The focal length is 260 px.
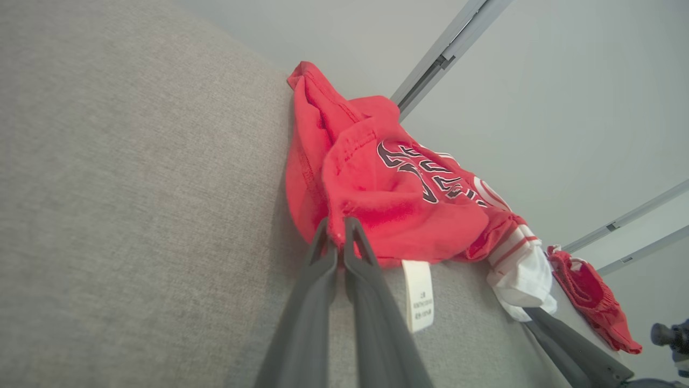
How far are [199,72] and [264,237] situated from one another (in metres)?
0.151

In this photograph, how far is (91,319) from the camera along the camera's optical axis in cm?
8.6

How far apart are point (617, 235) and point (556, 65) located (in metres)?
0.783

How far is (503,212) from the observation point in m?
0.221

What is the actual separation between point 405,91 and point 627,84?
0.573 meters

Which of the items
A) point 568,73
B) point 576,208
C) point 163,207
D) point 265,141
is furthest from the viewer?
point 576,208

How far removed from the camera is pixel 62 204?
0.099 meters

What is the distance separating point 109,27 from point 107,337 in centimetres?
21.1

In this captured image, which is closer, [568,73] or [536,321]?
[536,321]

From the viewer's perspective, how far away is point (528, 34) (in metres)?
0.562

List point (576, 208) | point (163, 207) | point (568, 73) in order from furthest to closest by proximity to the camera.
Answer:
point (576, 208)
point (568, 73)
point (163, 207)

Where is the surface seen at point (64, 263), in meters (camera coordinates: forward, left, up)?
(0.090, 0.099, -0.027)

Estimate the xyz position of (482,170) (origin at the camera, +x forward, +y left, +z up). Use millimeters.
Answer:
(798, -423, 53)

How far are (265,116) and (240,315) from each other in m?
0.153

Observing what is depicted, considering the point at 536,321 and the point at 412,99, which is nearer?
the point at 536,321

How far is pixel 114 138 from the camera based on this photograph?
128 millimetres

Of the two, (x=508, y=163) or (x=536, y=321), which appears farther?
(x=508, y=163)

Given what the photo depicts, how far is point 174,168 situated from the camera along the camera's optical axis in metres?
0.137

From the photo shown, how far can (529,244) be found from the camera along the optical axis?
0.211 meters

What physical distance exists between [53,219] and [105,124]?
57 millimetres

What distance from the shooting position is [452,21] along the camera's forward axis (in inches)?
21.35

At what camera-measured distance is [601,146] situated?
0.744m

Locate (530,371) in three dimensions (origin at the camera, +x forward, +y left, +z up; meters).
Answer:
(0.217, -0.161, -0.156)
